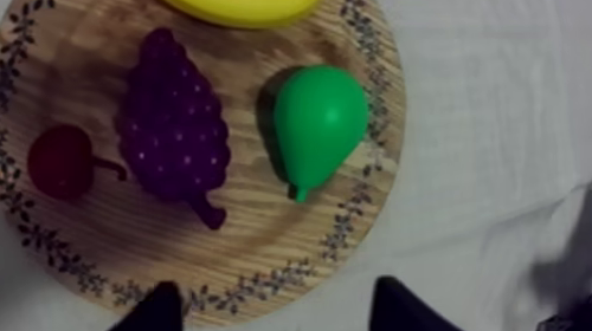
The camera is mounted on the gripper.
How far is the round wooden board at column 236, row 233 located from the small red fruit at column 59, row 162? Answer in inches.
Answer: Approx. 5.6 in.
What's the camera's distance to the green pear at column 320, row 115? Answer in inches.
Answer: Approx. 11.4 in.
camera to the small red fruit at column 59, row 162 longer than camera to point column 410, row 259? (yes/no)
Answer: No.
